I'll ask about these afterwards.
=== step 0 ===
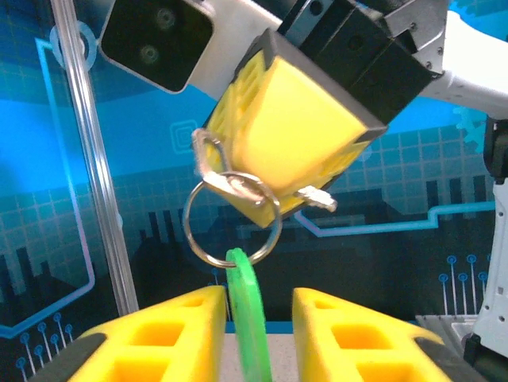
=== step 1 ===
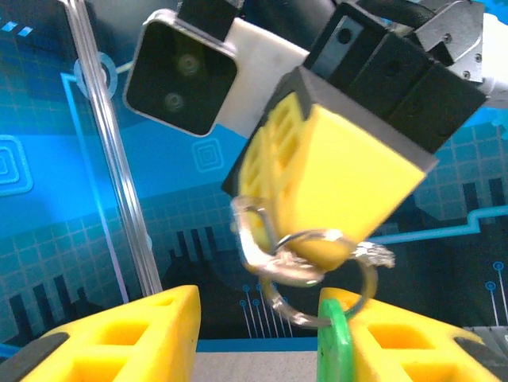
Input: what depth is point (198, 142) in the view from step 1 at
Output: Approx. 29.5 inches.
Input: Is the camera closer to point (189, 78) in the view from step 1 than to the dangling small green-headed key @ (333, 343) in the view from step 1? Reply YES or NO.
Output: NO.
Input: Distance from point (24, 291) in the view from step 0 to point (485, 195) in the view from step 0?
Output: Approx. 36.7 inches.
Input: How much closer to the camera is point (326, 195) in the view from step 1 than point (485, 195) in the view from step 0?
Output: 20.8 inches.
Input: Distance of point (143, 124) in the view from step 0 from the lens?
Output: Approx. 30.2 inches.
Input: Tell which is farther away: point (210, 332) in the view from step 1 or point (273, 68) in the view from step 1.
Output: Point (210, 332) in the view from step 1.
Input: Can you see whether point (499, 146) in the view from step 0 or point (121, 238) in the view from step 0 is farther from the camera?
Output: Point (121, 238) in the view from step 0.
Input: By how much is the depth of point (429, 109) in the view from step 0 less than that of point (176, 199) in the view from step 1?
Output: 7.7 inches.
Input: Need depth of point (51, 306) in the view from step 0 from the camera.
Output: Approx. 25.9 inches.
